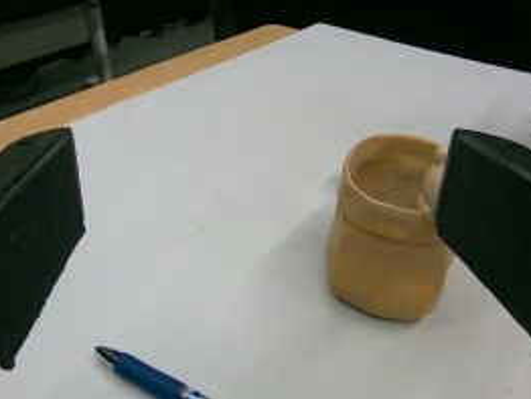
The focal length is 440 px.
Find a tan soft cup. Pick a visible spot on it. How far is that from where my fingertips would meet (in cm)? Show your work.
Where the fingertips would meet: pixel (248, 153), depth ≈ 10.8 cm
Tan soft cup: pixel (390, 233), depth ≈ 22.0 cm
Forward = object depth − fingertip depth = 22.0 − 10.8 = 11.2 cm
Right of the fingertips ≈ 7.6 cm
Down from the fingertips ≈ 3.5 cm
Distance = √(forward² + right² + down²) = √(11.2² + 7.6² + 3.5²) = 14.0 cm
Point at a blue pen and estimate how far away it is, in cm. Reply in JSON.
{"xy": [155, 385], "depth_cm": 21.5}
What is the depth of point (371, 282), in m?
0.240
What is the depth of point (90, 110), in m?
0.505
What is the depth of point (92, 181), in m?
0.369
